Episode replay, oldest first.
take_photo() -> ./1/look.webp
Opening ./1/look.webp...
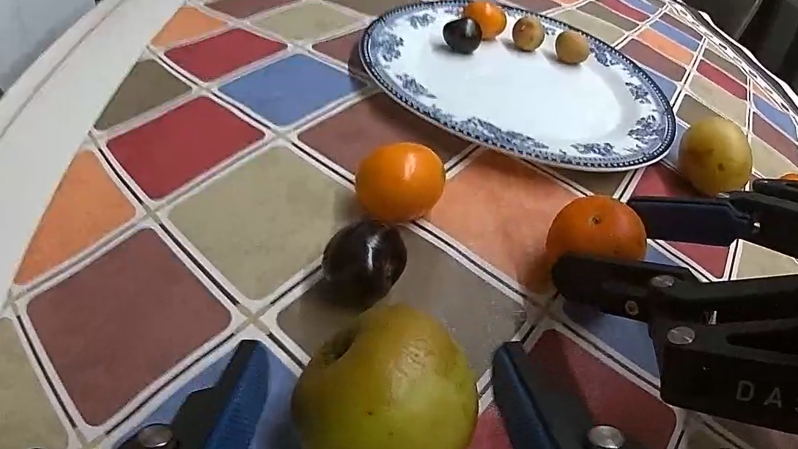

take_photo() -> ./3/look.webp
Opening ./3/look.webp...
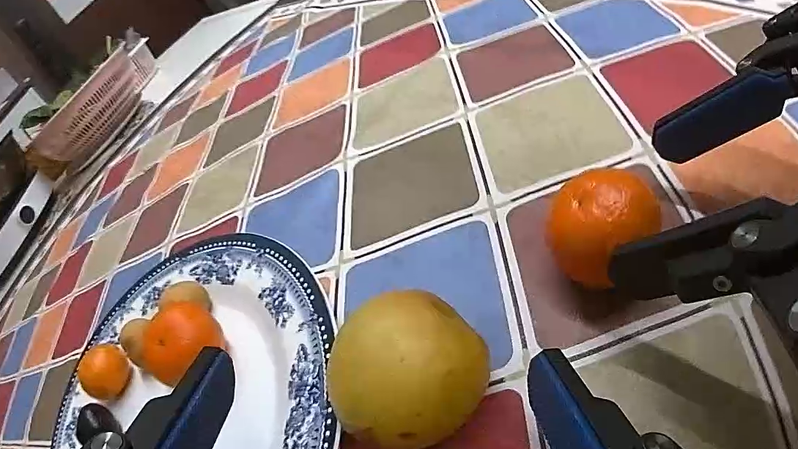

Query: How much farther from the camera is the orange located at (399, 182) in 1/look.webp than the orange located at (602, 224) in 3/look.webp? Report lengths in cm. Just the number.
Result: 4.7
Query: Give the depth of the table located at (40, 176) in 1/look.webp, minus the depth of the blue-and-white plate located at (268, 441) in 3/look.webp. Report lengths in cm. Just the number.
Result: 3.2
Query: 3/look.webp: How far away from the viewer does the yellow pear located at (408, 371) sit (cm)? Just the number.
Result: 11.5
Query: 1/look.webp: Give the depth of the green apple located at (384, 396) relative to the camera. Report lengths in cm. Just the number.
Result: 9.3
